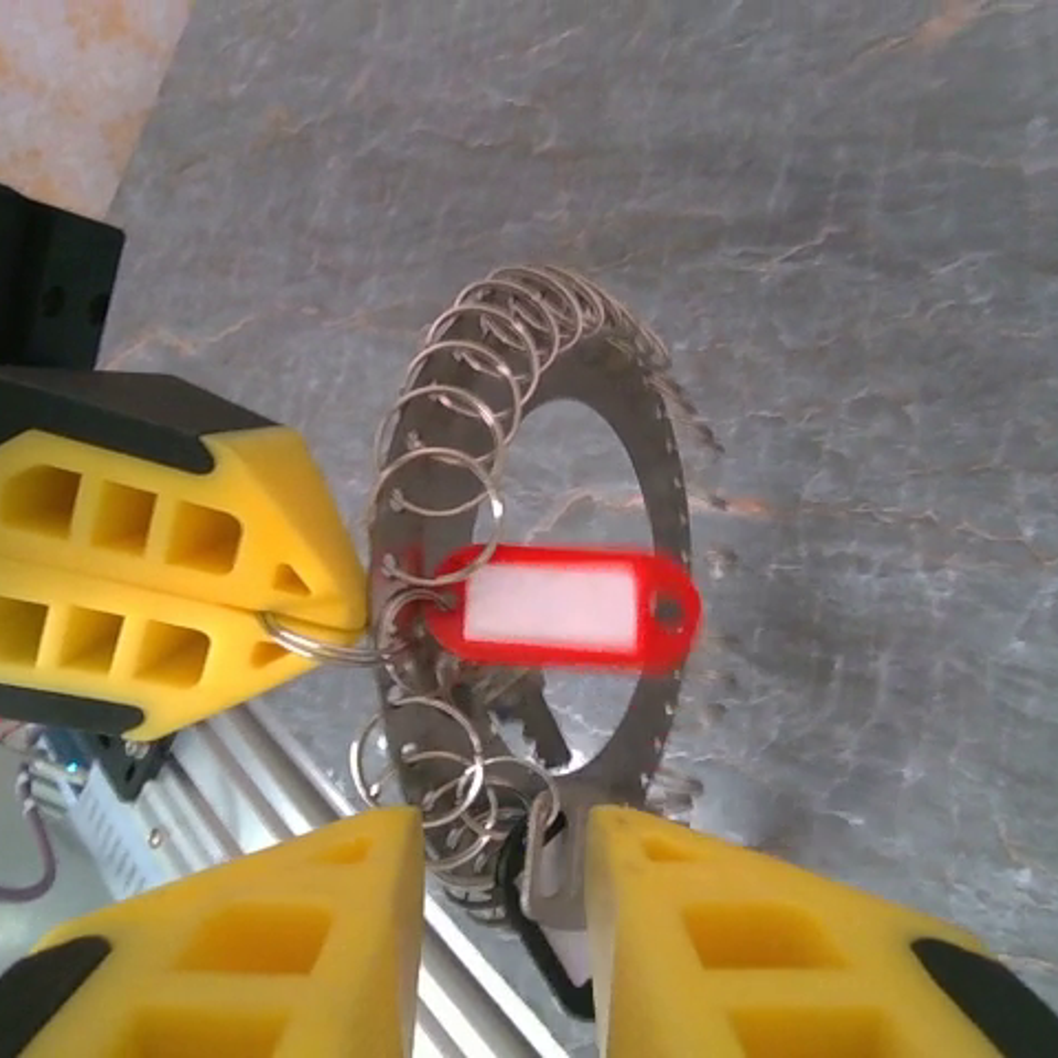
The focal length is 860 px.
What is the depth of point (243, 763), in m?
0.424
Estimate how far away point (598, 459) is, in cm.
32.8
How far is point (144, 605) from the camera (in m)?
0.130
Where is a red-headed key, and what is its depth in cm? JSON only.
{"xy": [543, 607], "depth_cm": 15.0}
